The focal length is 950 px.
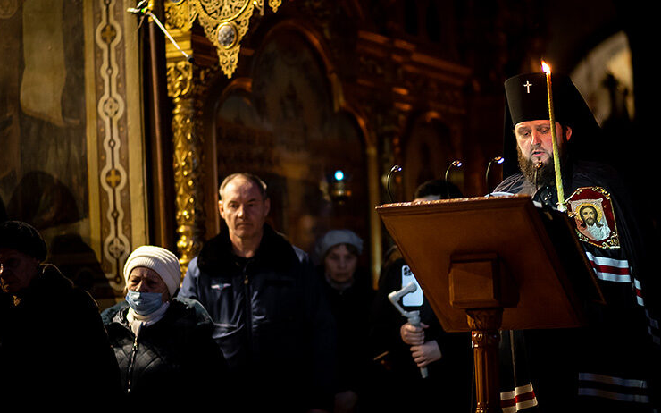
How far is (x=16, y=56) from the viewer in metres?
7.25

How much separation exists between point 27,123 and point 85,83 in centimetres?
59

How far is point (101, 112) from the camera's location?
22.8 ft

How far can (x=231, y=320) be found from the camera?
17.0ft

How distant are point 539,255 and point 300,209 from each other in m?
5.28

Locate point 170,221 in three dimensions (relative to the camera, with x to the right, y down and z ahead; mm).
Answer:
(-1141, 105, 6791)

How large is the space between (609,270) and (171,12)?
4054 millimetres

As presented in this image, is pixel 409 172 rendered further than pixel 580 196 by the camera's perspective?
Yes

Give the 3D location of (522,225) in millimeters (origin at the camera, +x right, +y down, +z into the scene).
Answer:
(616, 61, 3046)

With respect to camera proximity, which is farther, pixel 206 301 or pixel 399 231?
pixel 206 301

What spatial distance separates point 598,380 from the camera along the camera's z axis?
3.89 metres

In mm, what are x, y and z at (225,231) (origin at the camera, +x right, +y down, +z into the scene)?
(-599, 145, 5442)

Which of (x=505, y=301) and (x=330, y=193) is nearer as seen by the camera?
(x=505, y=301)

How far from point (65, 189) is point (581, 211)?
4.28 meters

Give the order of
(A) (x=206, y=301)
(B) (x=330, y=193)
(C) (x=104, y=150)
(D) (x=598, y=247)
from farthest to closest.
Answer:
1. (B) (x=330, y=193)
2. (C) (x=104, y=150)
3. (A) (x=206, y=301)
4. (D) (x=598, y=247)

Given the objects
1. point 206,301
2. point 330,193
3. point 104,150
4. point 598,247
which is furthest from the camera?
point 330,193

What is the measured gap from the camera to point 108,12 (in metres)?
6.95

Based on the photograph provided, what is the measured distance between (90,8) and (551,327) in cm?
482

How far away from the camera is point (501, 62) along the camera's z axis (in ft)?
35.3

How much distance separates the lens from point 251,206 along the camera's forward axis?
5.36m

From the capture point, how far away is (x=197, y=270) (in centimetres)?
535

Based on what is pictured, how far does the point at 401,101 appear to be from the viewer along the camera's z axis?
948cm

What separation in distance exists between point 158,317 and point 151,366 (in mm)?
259
